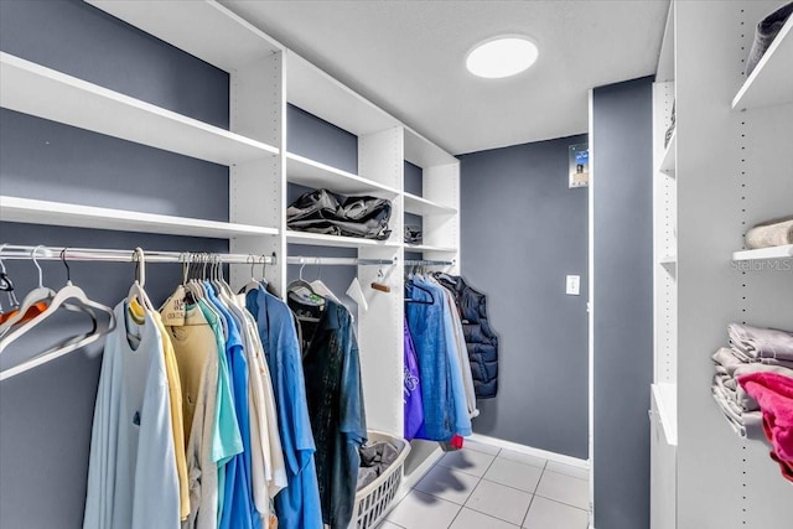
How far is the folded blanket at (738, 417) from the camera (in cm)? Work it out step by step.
Edge pixels: (713, 385), (764, 442)
Physical span ≈ 15.3 cm
Span in the image = √((764 - 713)² + (442 - 385)²) = 76 px
Focal length ≈ 360 px
Distance from the camera = focal length × physical span / span in the image = 360 × 15.3 / 76 = 72.5 cm
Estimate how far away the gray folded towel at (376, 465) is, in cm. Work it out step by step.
Edge pixels: (398, 448), (357, 489)
Physical span ≈ 31.8 cm
Span in the image = √((398 - 357)² + (489 - 448)²) = 58 px
Distance from the camera = focal length × physical span / span in the image = 360 × 31.8 / 58 = 197.4 cm
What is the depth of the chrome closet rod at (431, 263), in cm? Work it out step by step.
Edge pixels: (404, 262), (453, 262)
Physical span ≈ 36.1 cm
Span in the image = 453 - 404 = 49 px
Distance from the camera = focal length × physical span / span in the image = 360 × 36.1 / 49 = 265.2 cm
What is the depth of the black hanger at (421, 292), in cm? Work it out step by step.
Edge pixels: (404, 298), (435, 298)
Physical span ≈ 19.2 cm
Span in the image = 435 - 404 = 31 px
Distance from the camera = focal length × physical span / span in the image = 360 × 19.2 / 31 = 223.0 cm
